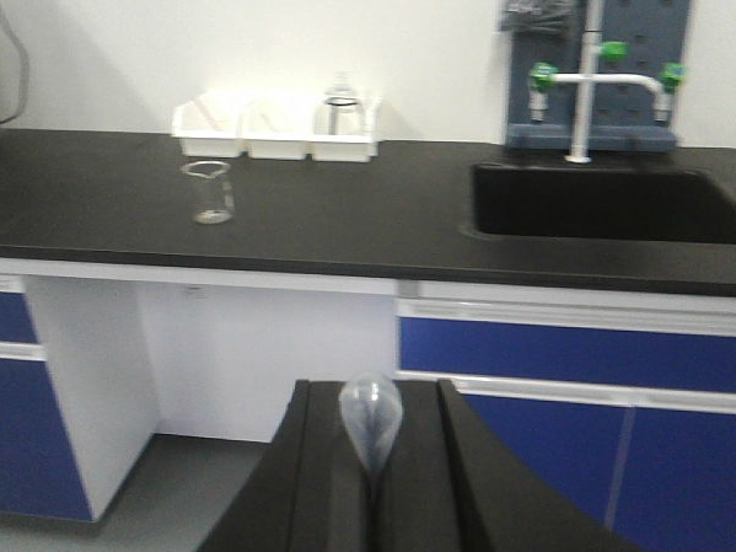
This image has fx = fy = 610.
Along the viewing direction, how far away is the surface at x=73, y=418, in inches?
48.0in
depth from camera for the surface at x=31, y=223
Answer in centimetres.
108.4cm
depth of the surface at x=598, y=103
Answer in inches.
56.6in
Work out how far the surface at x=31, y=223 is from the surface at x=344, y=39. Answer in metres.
0.827m
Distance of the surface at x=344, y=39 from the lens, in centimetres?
148.2cm
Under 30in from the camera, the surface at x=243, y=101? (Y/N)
N
